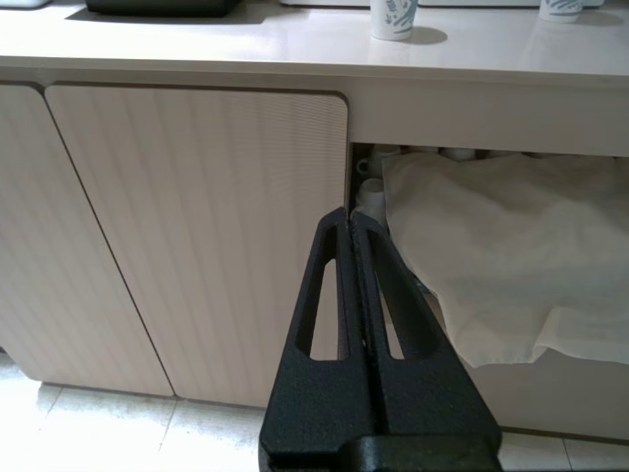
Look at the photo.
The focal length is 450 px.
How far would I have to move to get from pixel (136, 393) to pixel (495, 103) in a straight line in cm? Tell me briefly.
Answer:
111.7 centimeters
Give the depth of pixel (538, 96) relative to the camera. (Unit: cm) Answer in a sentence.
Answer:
Its depth is about 52.8 centimeters.
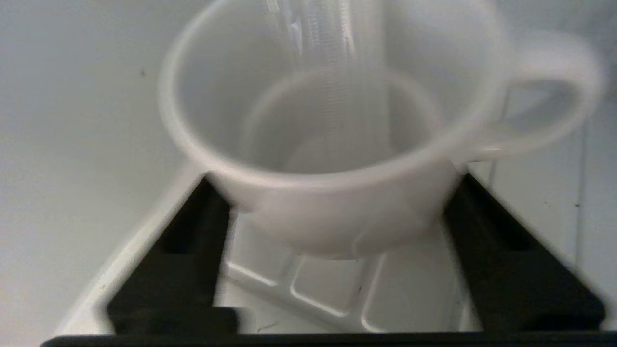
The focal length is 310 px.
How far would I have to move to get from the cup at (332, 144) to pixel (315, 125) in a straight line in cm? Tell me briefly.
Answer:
1.2 centimeters
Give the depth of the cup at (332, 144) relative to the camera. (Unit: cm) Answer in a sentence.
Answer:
Its depth is about 14.0 centimeters.
